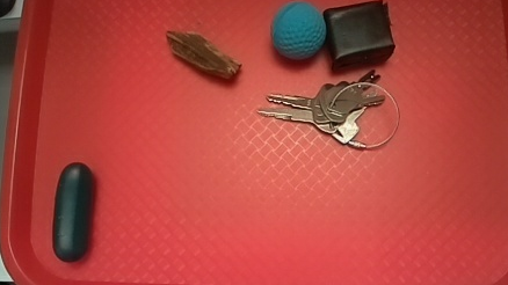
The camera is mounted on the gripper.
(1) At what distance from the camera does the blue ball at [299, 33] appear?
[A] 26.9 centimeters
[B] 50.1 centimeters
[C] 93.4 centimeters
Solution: A
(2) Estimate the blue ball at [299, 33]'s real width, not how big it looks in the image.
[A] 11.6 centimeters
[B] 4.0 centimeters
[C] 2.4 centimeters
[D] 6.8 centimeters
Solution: B
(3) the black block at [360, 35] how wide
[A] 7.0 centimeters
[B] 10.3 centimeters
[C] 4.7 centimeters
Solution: C
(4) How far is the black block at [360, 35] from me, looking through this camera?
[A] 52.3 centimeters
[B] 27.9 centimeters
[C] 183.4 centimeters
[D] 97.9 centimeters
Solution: B
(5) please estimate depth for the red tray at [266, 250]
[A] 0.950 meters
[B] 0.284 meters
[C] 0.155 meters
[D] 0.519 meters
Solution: B
